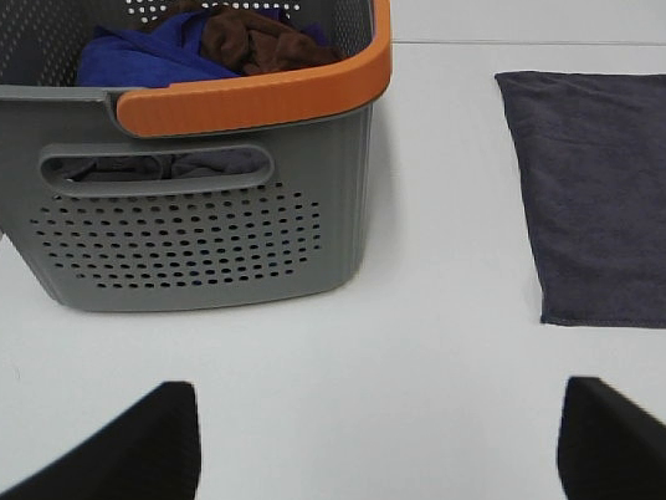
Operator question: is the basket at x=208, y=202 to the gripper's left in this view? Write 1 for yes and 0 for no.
1
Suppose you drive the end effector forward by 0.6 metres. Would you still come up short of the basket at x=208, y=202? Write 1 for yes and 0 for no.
0
